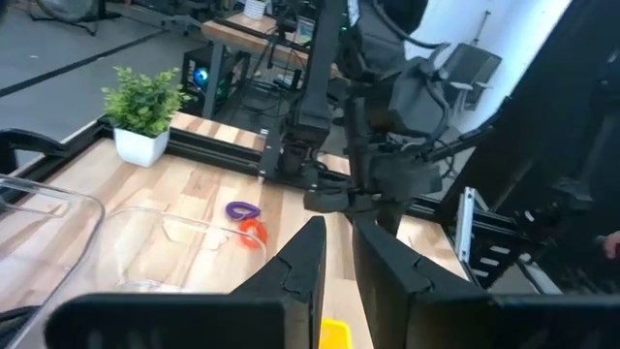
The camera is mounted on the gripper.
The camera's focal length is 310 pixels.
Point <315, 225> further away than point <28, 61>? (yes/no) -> No
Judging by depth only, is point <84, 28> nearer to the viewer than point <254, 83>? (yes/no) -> No
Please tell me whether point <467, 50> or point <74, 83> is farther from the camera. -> Point <467, 50> is further away.
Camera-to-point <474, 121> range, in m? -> 3.63 meters.
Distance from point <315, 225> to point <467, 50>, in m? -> Somewhere around 4.04 meters.
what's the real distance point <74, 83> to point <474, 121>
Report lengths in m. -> Approximately 3.97 meters.
